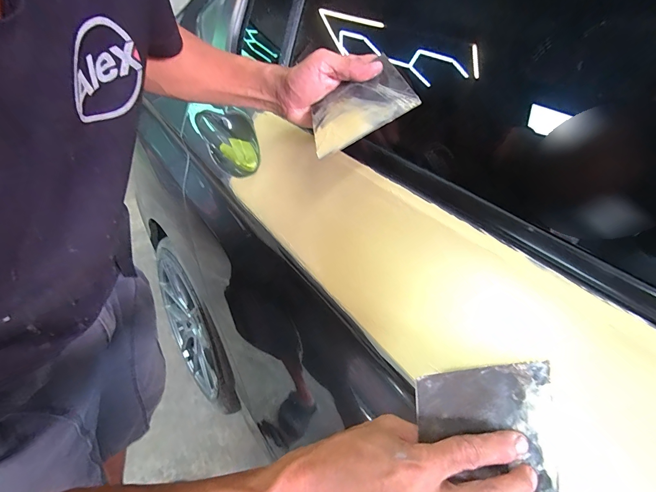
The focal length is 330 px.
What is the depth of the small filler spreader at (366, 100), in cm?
37.4
